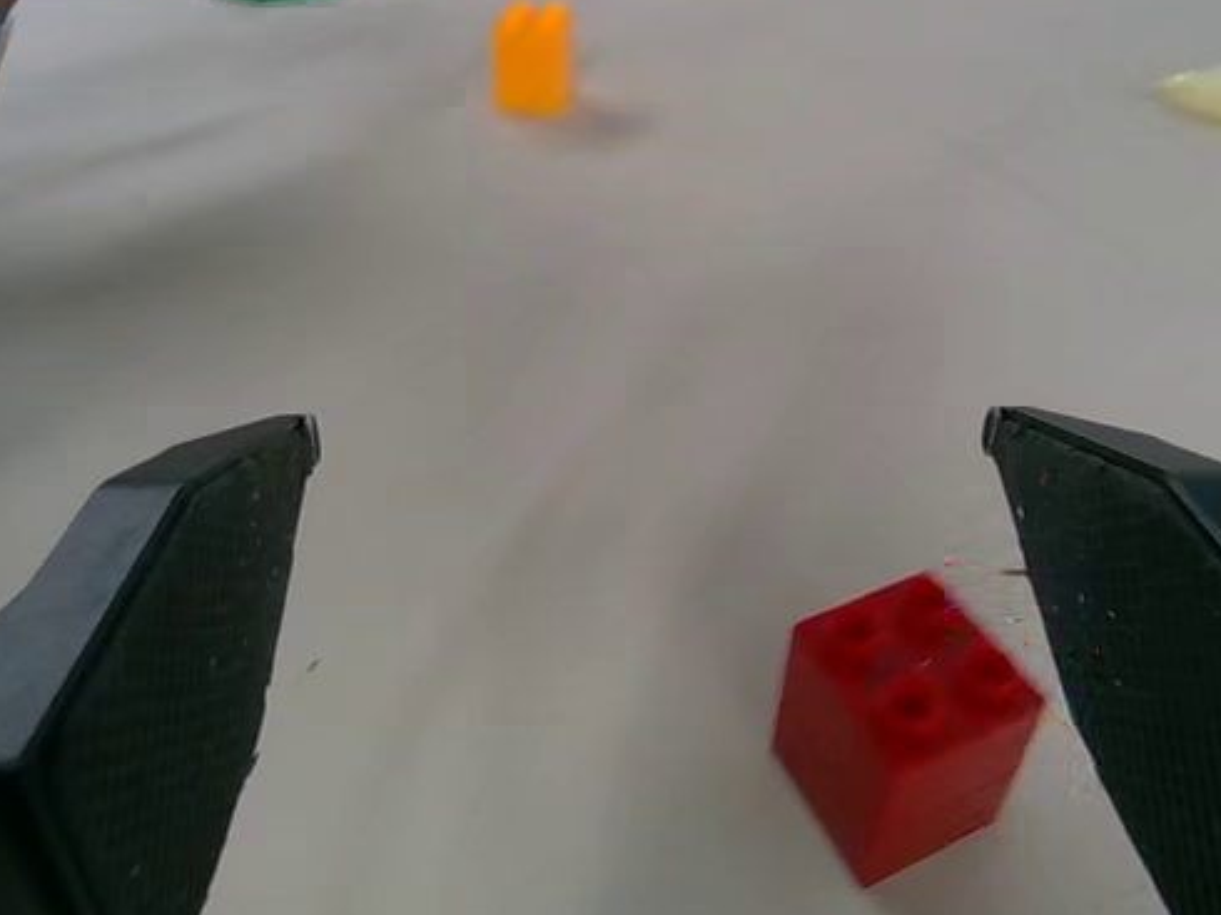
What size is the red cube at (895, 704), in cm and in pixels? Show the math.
Real span ≈ 4.6 cm
Edges: (836, 609), (973, 829)
Apparent span = √((973 - 836)² + (829 - 609)²) = 259 px
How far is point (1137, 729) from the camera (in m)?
0.077
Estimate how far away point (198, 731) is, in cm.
7.2
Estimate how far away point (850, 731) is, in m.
0.158
